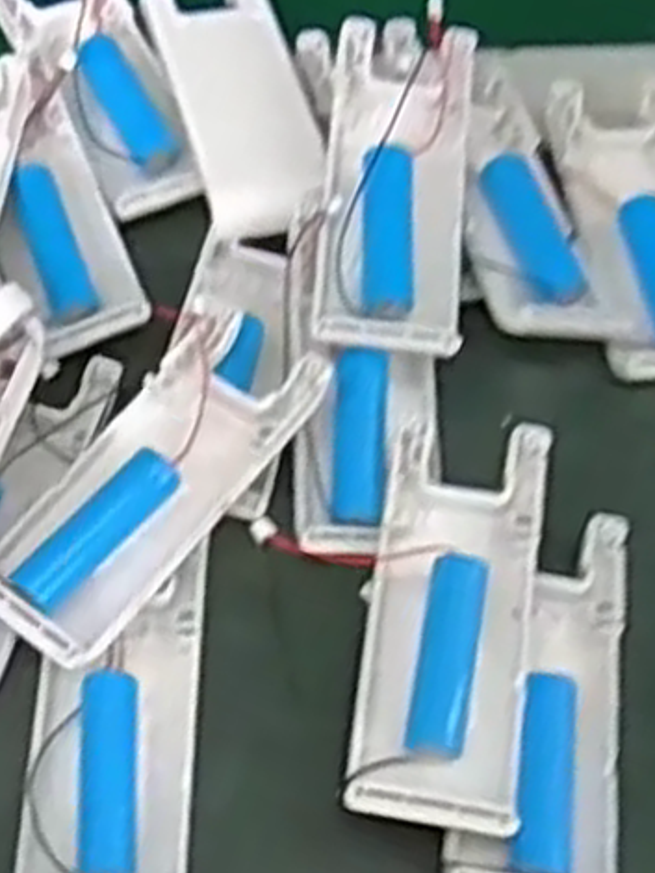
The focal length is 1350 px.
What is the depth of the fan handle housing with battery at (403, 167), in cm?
37.8
